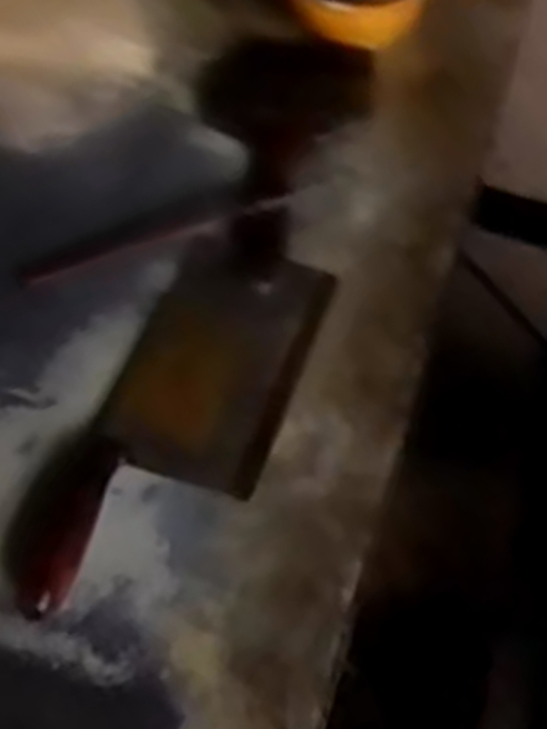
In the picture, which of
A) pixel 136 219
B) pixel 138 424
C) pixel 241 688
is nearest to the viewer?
pixel 241 688

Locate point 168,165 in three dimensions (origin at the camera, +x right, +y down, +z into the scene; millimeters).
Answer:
(-78, -149, 855)

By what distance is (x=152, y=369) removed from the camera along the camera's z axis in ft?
2.473

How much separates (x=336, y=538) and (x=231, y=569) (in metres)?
0.065

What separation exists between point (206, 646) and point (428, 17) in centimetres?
49.8

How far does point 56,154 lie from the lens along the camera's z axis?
840 mm

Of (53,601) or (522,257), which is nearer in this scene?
(53,601)

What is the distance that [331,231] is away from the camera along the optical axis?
840 mm

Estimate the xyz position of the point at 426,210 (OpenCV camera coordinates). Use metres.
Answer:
(0.114, -0.115, 0.848)

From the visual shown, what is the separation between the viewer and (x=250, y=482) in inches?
27.92

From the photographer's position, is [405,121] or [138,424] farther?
[405,121]

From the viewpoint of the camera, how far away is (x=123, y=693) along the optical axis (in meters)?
0.655

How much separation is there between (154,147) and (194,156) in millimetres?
30

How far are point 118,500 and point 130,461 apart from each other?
0.026 m

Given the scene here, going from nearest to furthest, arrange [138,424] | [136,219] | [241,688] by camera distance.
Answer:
[241,688] → [138,424] → [136,219]

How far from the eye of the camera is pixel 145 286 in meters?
0.808

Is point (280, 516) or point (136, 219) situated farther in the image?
point (136, 219)

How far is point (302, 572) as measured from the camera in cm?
67.2

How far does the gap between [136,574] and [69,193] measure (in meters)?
0.297

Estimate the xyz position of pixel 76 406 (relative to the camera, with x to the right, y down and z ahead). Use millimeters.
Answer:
(-127, 27, 742)

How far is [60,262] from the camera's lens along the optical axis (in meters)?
0.814

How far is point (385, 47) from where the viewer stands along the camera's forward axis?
2.908 ft

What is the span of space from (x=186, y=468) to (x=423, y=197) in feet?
0.930
